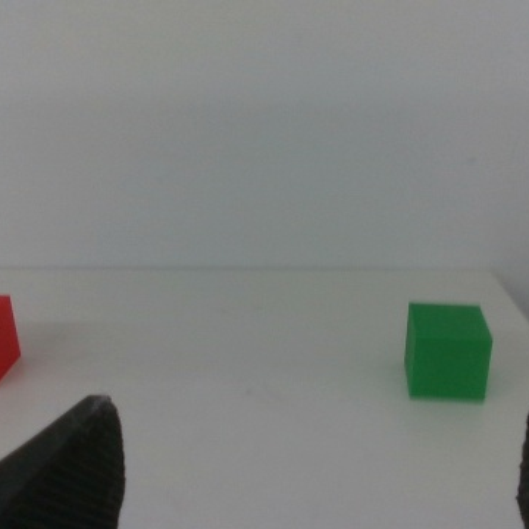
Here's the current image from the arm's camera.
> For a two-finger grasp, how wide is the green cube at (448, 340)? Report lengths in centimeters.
5.4 cm.
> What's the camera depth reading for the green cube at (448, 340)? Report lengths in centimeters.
42.9 cm.
